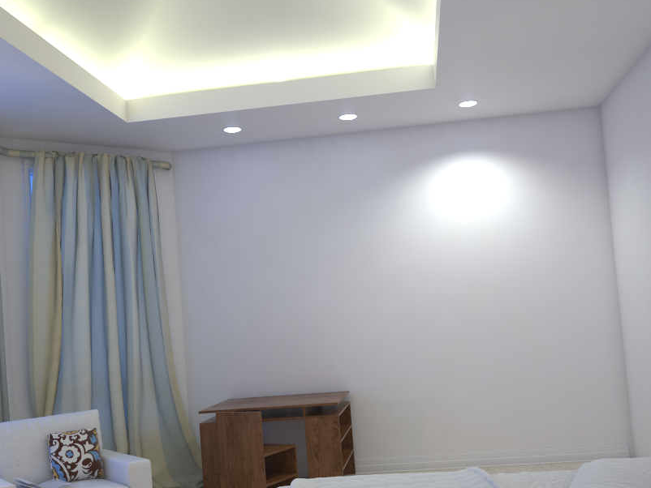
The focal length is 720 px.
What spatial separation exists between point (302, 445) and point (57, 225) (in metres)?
2.31

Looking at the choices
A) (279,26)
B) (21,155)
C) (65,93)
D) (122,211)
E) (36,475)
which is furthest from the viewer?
(122,211)

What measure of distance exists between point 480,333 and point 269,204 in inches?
71.6

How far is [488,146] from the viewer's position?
526 cm

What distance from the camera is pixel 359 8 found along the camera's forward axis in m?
4.36

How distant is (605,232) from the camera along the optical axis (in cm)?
509

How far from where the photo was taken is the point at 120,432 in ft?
16.0

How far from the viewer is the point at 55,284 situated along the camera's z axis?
4827 millimetres

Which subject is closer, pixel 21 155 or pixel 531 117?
pixel 21 155

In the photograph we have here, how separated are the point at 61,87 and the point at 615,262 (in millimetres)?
3770

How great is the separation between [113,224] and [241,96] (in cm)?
134

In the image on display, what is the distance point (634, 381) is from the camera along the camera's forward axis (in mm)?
4775

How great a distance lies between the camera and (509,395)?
16.6ft

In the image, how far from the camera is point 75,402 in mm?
4778

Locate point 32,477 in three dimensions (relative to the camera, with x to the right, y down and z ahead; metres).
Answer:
(-1.55, 1.23, 3.75)

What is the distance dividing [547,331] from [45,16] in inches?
147

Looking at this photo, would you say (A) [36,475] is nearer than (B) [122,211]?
Yes

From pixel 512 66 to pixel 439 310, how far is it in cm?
181

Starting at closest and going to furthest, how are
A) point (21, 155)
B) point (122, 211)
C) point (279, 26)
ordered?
point (279, 26) → point (21, 155) → point (122, 211)

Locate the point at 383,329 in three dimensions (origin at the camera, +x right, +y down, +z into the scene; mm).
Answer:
(424, 626, 5218)

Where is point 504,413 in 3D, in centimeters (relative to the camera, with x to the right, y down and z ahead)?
(128, 121, 504)

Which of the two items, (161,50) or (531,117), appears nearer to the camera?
(161,50)

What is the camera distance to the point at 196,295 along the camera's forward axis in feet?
17.8
